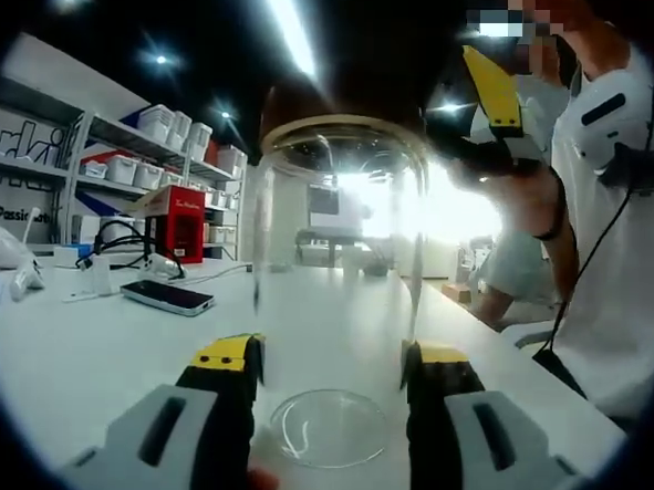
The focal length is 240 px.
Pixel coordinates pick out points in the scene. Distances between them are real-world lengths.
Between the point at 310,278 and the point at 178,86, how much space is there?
133.59 inches

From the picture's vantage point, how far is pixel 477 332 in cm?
23.5

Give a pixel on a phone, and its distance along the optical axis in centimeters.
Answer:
(167,298), 27.9 centimeters

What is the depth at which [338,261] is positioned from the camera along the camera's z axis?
7.6 cm

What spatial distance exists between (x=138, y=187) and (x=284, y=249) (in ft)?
7.348

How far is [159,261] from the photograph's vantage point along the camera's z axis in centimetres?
42.9

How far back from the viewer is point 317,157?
77 millimetres

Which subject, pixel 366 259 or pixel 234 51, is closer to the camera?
pixel 366 259

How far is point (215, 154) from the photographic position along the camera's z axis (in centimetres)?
307.1

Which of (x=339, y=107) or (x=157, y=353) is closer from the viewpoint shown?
(x=339, y=107)

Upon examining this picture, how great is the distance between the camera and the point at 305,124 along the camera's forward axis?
7.5 centimetres

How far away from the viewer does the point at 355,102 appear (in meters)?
0.072

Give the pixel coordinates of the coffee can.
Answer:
[336, 282]

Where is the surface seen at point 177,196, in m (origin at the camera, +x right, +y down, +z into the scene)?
(-0.485, -0.157, 0.639)

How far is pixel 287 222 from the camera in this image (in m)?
0.079

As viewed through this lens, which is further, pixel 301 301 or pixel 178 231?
pixel 178 231

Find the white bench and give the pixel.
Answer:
[76, 354]

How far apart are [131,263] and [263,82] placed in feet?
9.442

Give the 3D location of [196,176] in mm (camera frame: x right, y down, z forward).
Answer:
(-1804, -944, 2788)
